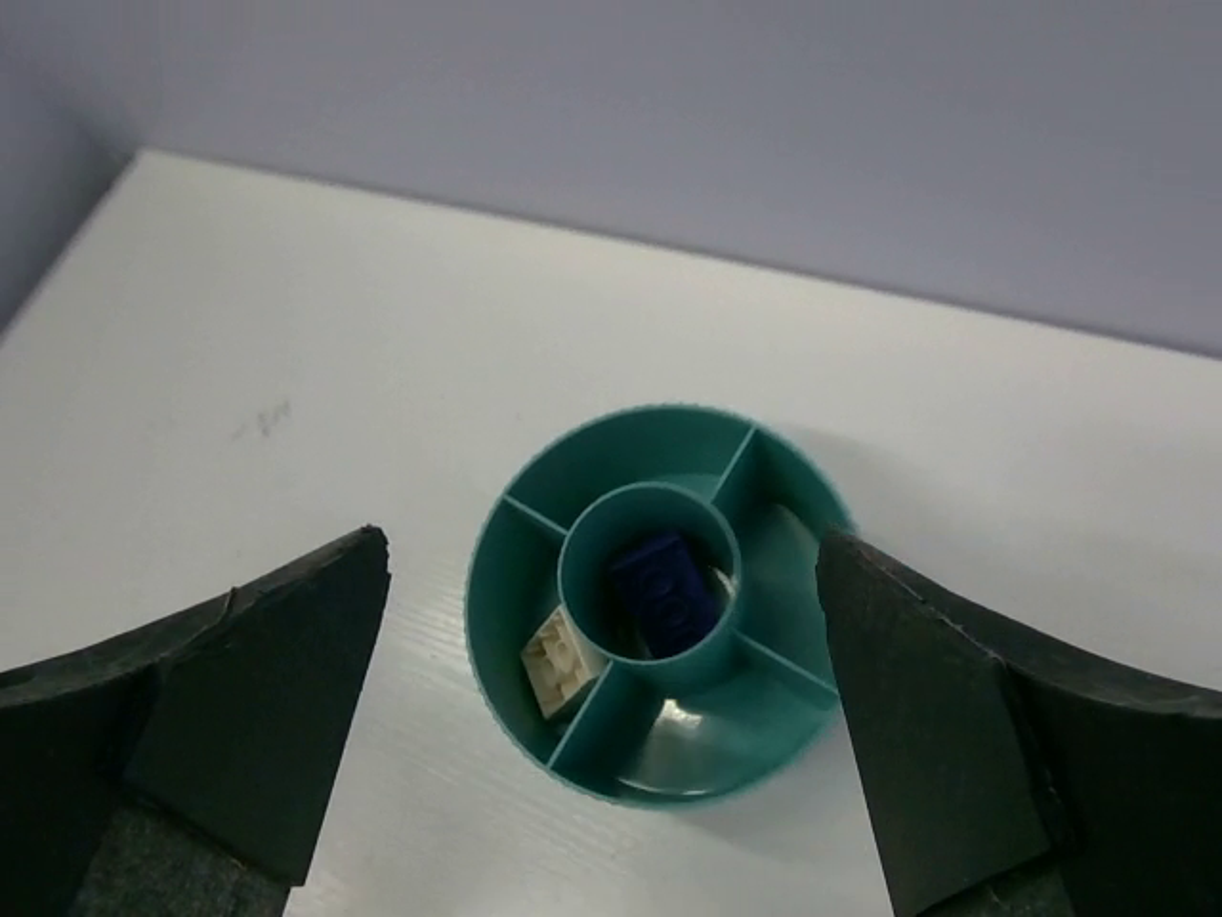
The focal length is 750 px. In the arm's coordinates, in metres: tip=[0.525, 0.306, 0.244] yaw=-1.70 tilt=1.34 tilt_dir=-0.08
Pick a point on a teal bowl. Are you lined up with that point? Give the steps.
Teal bowl: at (690, 726)
Where the gripper would land if lowered vertically: (682, 659)
Offset right in the image: about -0.007 m
Offset up in the image: about -0.014 m
Image right, in the arm's axes = (cos(yaw), sin(yaw)) = (cos(-1.70), sin(-1.70)) = (-0.129, -0.992)
Image up, in the arm's axes = (-sin(yaw), cos(yaw)) = (0.992, -0.129)
Move = offset right * image right + offset up * image up = -0.007 * (-0.129, -0.992) + (-0.014) * (0.992, -0.129) = (-0.013, 0.009) m
Goal = tip + move = (0.525, 0.306) + (-0.013, 0.009) = (0.512, 0.315) m
Length of the move = sqrt((-0.013)^2 + 0.009^2) = 0.016 m
Lined up (within 0.02 m)? 0.016 < 0.02, so yes
